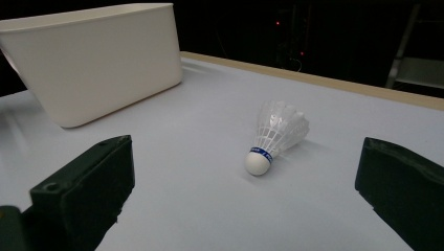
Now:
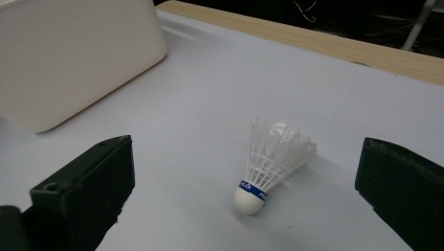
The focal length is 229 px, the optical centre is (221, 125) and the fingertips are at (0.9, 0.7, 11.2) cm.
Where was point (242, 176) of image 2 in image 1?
[252, 146]
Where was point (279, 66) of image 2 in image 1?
[274, 89]
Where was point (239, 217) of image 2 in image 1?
[248, 178]
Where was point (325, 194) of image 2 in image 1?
[318, 164]
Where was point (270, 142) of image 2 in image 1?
[274, 116]
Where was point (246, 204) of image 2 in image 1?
[256, 164]
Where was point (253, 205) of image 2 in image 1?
[262, 165]
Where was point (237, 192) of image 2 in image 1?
[248, 156]
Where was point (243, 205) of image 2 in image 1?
[253, 165]
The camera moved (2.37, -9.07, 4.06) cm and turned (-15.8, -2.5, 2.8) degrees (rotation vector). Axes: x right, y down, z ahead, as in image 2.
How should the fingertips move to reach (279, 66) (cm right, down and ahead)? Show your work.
Same point in image 1: (274, 89)
Lens distortion: small
Corrected for the turn = (274, 89) rotated by (15.8, 2.5, -2.8) degrees = (286, 15)
Disparity in y = 15 - 66 = -51 px
Pixels from centre = 15 - 125 = -110 px
Depth = (focal length * move down - pixels from centre * move ahead) / disparity = (229 * (-9.07) - (-110) * 4.06) / (-51) = (-2077.03 - (-446.6)) / (-51) = -1630.43 / (-51) = 32.0 cm
Right of the camera = (x - centre x) * depth / focal length = (279 - 221) * 32.0 / 229 = 8.1 cm
Down from the camera = (y - centre y) * depth / focal length = (66 - 125) * 32.0 / 229 = -8.2 cm
Offset = (right, down, depth) - fingertips = (8.1, -8.2, 32.0) - (0.9, 0.7, 11.2) = (7.2, -8.9, 20.8) cm
Between the fingers? no
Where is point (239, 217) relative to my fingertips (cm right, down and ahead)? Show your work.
Same point in image 1: (248, 178)
Lens distortion: small
Corrected for the turn = (248, 178) rotated by (15.8, 2.5, -2.8) degrees = (258, 112)
Disparity in y = 112 - 217 = -105 px
Pixels from centre = 112 - 125 = -13 px
Depth = (focal length * move down - pixels from centre * move ahead) / disparity = (229 * (-9.07) - (-13) * 4.06) / (-105) = (-2077.03 - (-52.78)) / (-105) = -2024.25 / (-105) = 19.3 cm
Right of the camera = (x - centre x) * depth / focal length = (239 - 221) * 19.3 / 229 = 1.5 cm
Down from the camera = (y - centre y) * depth / focal length = (217 - 125) * 19.3 / 229 = 7.8 cm
Offset = (right, down, depth) - fingertips = (1.5, 7.8, 19.3) - (0.9, 0.7, 11.2) = (0.6, 7.1, 8.1) cm
Between the fingers? no
